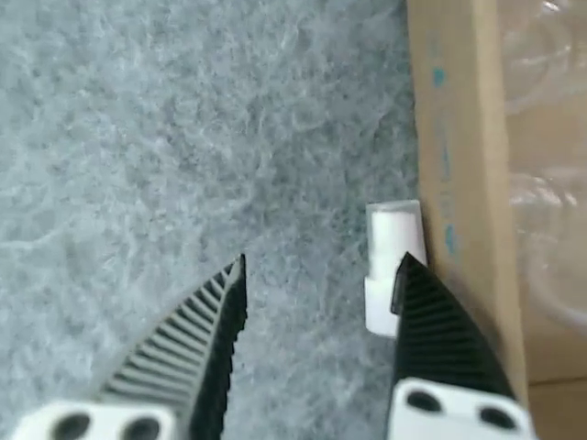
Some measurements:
**How far off is point 259,70 from whoever took this picture?
[1] 0.199 m
[2] 0.139 m**
2

**Which is closer: point 416,418, point 270,61?
[1] point 416,418
[2] point 270,61**
1

**Which object has the greater depth, point 359,335 or point 461,422?
[1] point 359,335
[2] point 461,422**
1

**how far away is point 227,37 from the camera in this shot
[1] 0.139 m
[2] 0.267 m**
1

